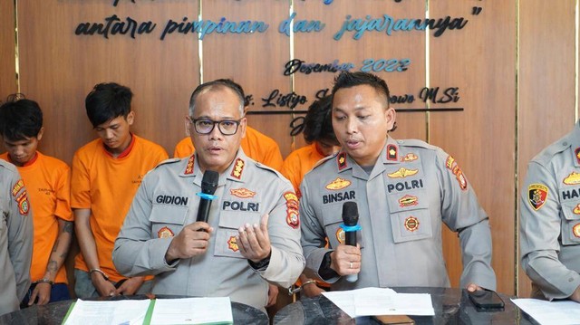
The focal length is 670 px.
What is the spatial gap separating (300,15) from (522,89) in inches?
65.0

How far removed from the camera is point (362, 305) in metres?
2.27

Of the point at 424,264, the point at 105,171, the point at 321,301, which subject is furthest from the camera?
the point at 105,171

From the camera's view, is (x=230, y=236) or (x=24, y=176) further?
(x=24, y=176)

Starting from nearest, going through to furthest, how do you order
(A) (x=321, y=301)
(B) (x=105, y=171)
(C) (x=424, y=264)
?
(A) (x=321, y=301) < (C) (x=424, y=264) < (B) (x=105, y=171)

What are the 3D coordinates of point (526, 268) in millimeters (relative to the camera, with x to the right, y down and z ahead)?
(935, 418, 2660)

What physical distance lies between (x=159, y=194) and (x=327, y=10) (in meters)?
2.35

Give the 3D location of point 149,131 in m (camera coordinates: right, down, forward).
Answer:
(-1.00, -0.22, 4.81)

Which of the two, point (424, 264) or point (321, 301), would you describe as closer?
point (321, 301)

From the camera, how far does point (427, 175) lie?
3047 millimetres

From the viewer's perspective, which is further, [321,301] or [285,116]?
[285,116]

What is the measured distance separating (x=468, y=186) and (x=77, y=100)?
2967mm

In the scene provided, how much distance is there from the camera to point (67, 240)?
4473 mm

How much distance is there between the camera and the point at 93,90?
457 cm

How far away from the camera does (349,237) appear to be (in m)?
2.70

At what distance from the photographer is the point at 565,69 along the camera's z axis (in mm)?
4738

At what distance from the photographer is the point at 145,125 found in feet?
15.8

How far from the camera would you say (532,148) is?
4.77 meters

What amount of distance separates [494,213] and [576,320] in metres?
2.73

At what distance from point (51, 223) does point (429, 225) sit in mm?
2634

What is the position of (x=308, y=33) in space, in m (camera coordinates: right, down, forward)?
(0.13, -0.91, 4.77)

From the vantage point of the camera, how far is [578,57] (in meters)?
4.74

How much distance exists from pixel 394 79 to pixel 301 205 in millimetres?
1886
